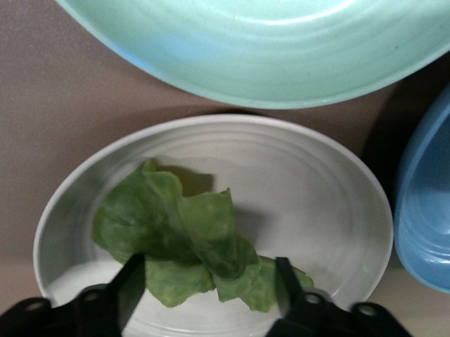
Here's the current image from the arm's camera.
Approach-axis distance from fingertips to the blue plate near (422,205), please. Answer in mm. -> 8 millimeters
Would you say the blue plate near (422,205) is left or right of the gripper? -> right
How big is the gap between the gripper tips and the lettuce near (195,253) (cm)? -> 2.9 centimeters
